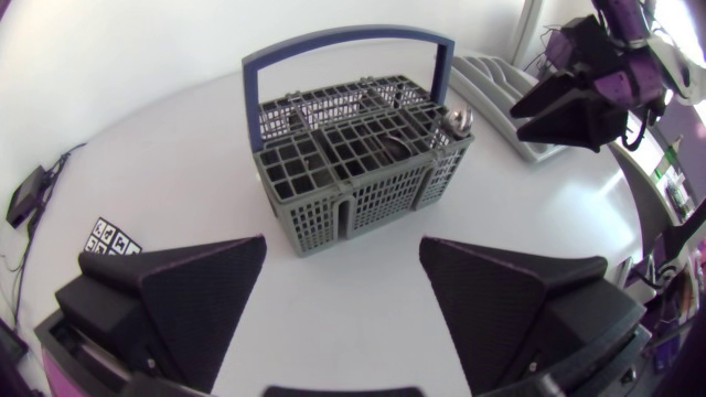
Q1. Point (438, 34) or point (468, 143), which one's closer?
A1. point (438, 34)

Q2. Point (378, 382) or point (286, 31), which one's closer?
A2. point (378, 382)

Q3. Point (327, 226) or point (249, 114), which one's closer?
A3. point (249, 114)

Q4. the depth at point (182, 207)?
A4. 31.3 cm

Q5. Estimate the true distance between point (378, 382) and point (286, 31).
A5. 72.9 cm

